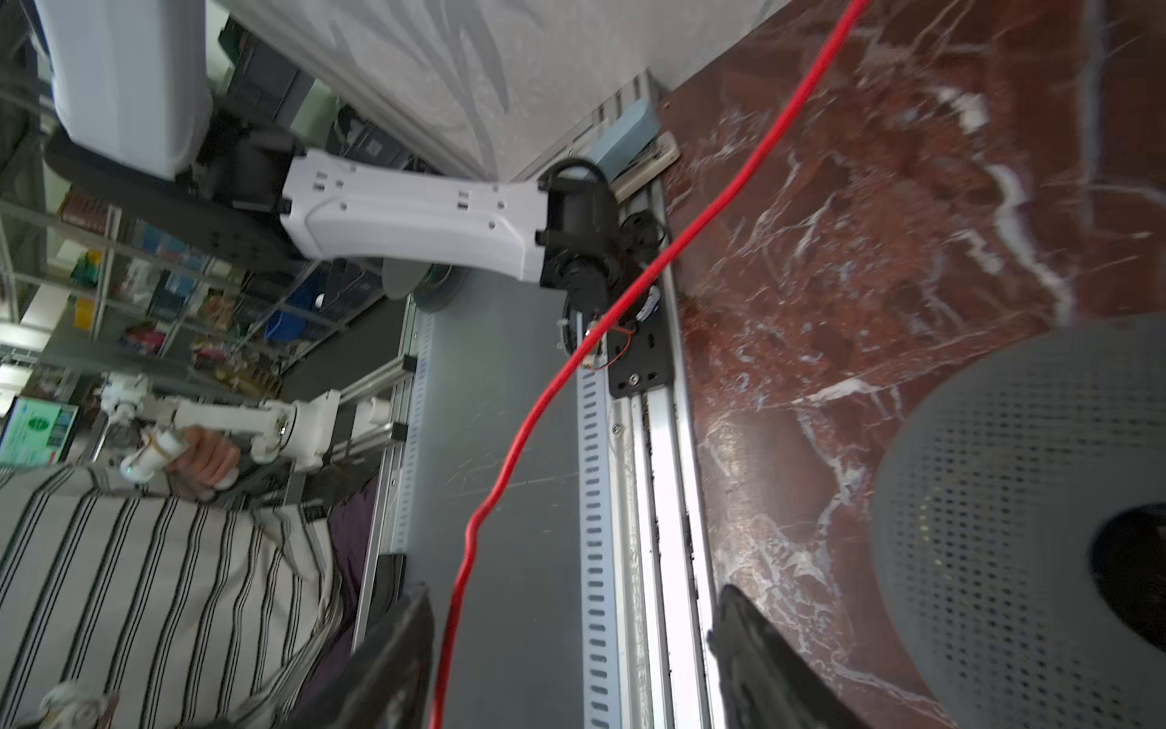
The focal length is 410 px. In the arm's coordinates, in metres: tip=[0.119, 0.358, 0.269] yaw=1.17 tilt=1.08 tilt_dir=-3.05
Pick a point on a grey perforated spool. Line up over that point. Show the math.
Grey perforated spool: pixel (1026, 454)
Spot straight below the gripper: (822, 576)
Gap right in the image: about 0.107 m
Gap up in the image: about 0.049 m
Image right, in the arm's axes = (cos(yaw), sin(yaw)) = (cos(1.17), sin(1.17)) = (0.390, 0.921)
Image up, in the arm's axes = (-sin(yaw), cos(yaw)) = (-0.921, 0.390)
Move = gap right * image right + gap up * image up = 0.107 * (0.390, 0.921) + 0.049 * (-0.921, 0.390) = (-0.003, 0.118) m
Target = tip + move = (0.119, 0.358) + (-0.003, 0.118) = (0.116, 0.476) m
Distance to move = sqrt((-0.003)^2 + 0.118^2) = 0.118 m
Already lined up (within 0.02 m)? 0.118 >= 0.02, so no
